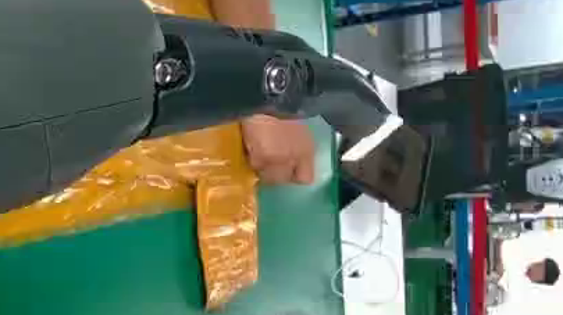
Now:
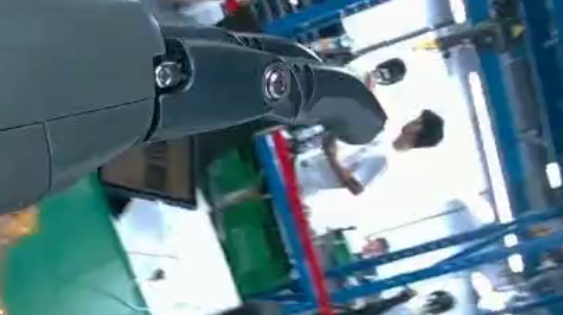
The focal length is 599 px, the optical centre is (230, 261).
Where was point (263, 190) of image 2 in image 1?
[448, 255]
